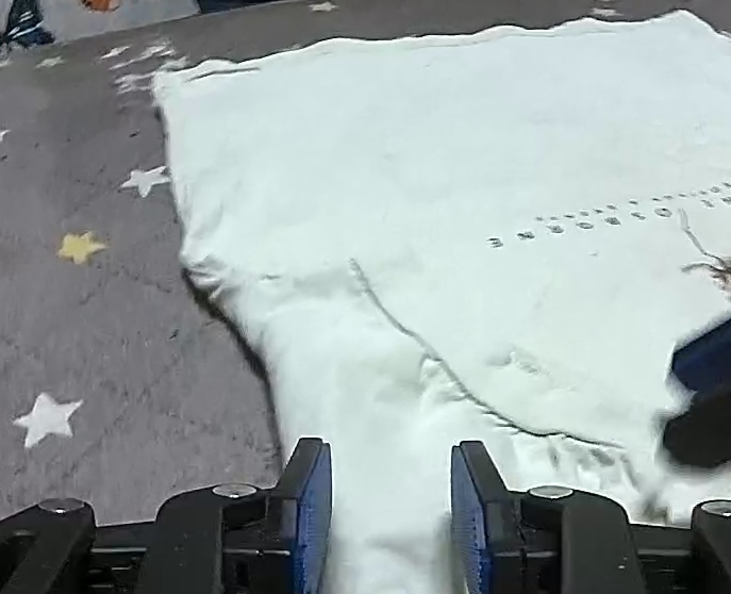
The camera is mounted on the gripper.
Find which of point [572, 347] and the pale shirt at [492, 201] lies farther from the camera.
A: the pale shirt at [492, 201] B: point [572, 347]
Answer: A
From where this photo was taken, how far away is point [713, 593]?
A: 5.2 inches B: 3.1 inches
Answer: B
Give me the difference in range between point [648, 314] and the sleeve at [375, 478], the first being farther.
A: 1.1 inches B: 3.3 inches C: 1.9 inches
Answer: B
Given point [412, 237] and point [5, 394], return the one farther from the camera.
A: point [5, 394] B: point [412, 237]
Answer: B
